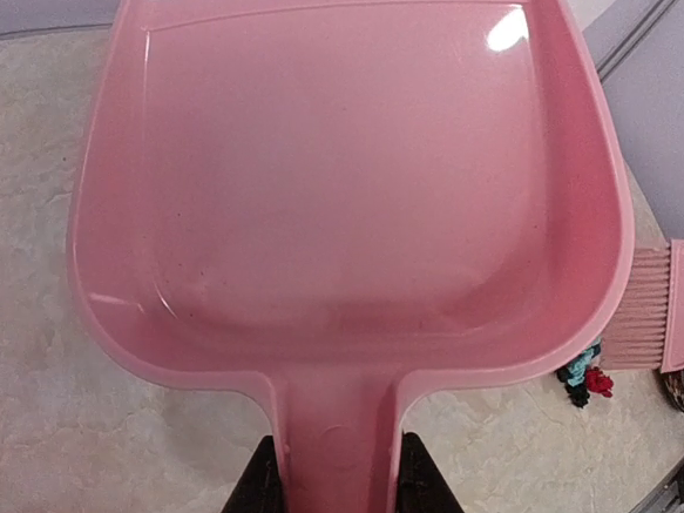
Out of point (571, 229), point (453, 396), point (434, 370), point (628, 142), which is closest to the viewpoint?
point (434, 370)

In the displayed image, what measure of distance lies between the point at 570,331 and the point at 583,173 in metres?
0.045

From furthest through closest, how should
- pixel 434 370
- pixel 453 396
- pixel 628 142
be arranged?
pixel 628 142
pixel 453 396
pixel 434 370

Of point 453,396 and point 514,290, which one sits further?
point 453,396

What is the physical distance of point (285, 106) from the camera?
12.1cm

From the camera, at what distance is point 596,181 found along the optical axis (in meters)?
0.090

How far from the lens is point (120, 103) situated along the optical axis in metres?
0.114

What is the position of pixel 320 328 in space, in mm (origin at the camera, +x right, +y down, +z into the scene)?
(-6, 20, 115)

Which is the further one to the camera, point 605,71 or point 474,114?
point 605,71

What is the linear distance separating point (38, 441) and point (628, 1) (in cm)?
105.8

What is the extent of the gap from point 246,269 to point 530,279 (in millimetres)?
81

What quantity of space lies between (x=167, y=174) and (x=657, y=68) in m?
0.944

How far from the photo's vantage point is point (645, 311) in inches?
11.29

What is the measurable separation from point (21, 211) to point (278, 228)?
12.46 inches

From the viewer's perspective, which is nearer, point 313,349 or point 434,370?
point 434,370

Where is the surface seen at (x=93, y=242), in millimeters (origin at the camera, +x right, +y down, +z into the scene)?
(-68, -4, 99)

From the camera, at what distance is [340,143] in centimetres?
11.9

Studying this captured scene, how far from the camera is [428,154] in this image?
0.116 meters

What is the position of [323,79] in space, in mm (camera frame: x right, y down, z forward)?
(-6, -55, 120)

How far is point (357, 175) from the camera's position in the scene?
0.388 ft

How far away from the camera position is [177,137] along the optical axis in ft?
0.403

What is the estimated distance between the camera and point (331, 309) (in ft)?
0.381

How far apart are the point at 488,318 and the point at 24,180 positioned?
0.396m
